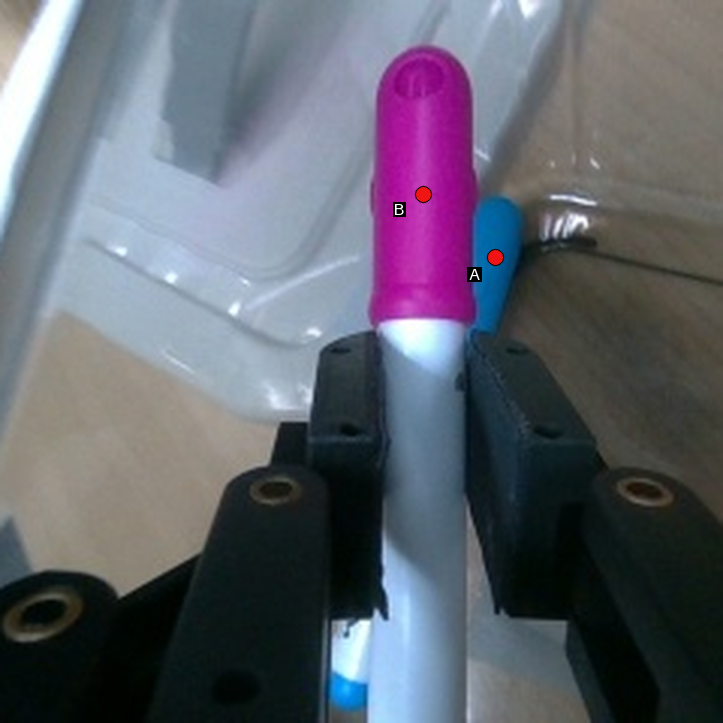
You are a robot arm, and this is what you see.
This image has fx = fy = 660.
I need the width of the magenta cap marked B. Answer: approximately 1.6 centimetres
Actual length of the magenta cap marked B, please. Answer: approximately 4.1 centimetres
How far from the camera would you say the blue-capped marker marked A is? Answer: approximately 16.6 centimetres
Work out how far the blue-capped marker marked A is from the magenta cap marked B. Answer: approximately 7.5 centimetres
